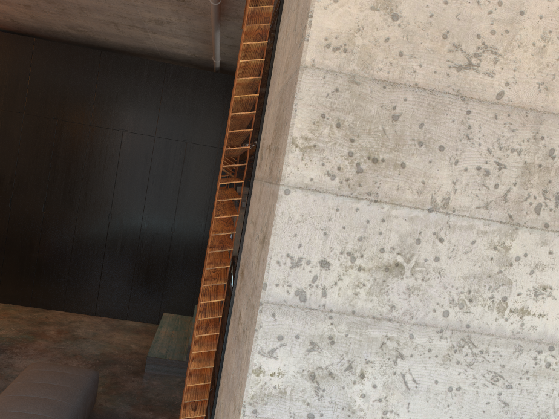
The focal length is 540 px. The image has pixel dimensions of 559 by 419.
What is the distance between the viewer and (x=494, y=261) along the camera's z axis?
0.95 meters

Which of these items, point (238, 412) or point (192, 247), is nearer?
point (238, 412)

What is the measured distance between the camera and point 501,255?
0.95m

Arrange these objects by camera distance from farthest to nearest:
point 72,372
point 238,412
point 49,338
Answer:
1. point 49,338
2. point 72,372
3. point 238,412

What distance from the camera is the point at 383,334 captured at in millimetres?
935

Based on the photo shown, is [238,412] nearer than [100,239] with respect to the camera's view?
Yes

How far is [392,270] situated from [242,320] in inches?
16.0

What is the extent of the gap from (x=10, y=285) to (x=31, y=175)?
1285mm

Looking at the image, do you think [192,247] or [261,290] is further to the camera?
[192,247]

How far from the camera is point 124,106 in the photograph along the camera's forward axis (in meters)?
6.07

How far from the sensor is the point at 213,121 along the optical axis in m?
6.20

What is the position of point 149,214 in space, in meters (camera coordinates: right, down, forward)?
(-1.50, 0.06, 6.19)

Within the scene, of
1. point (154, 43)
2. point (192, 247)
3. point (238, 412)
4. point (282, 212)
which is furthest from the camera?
point (192, 247)

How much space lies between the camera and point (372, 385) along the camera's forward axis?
0.94 m

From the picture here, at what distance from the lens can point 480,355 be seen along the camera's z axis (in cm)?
96

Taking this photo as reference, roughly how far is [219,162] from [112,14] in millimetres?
2002

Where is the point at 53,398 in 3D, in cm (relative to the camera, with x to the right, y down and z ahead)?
(-138, 116, 324)

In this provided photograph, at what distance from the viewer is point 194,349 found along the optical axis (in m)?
1.61

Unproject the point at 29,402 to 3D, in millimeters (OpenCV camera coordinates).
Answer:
(-1470, 1137, 3126)

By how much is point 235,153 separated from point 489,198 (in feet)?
3.93

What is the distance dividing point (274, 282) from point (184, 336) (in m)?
4.90

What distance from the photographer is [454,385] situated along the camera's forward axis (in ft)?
3.14

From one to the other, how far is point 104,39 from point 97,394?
3.91 meters
